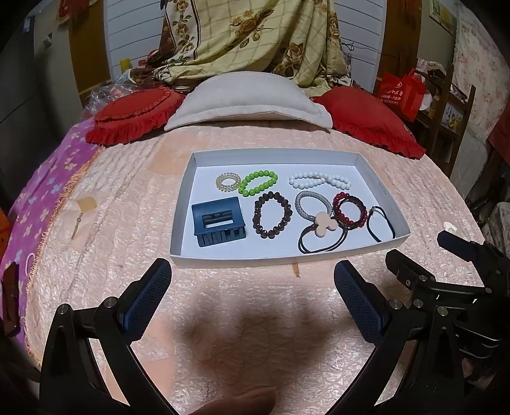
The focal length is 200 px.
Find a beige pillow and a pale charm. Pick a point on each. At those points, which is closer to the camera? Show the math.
Beige pillow: at (249, 99), depth ≈ 42.6 cm
Pale charm: at (324, 228), depth ≈ 25.6 cm
Depths: 25.6 < 42.6
Closer: pale charm
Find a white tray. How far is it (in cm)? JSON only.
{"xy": [366, 169], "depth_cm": 33.8}
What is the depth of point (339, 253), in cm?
21.7
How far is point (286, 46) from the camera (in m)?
0.71
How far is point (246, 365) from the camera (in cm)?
15.2
